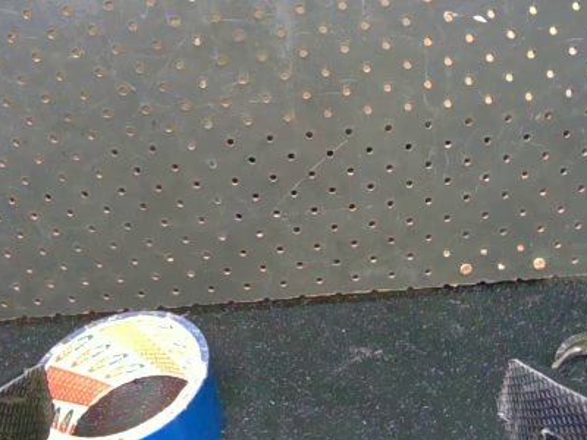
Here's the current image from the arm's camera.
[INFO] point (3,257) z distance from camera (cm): 33.5
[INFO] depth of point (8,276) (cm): 34.0
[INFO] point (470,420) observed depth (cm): 25.7
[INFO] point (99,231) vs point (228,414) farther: point (99,231)
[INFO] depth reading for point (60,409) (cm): 25.9
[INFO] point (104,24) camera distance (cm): 28.8
